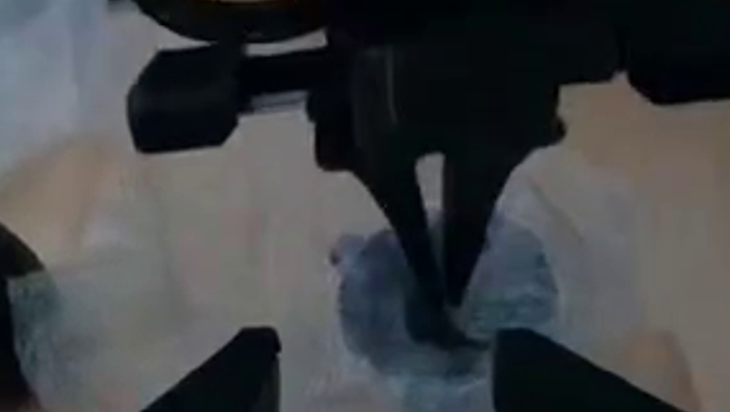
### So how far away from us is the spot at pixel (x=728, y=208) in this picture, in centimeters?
approx. 43.9 centimeters

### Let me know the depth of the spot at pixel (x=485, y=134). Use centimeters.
approx. 23.6 centimeters

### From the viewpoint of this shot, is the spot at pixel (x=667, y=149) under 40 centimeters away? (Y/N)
N

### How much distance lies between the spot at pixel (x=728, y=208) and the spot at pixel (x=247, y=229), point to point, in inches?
approx. 10.7 inches

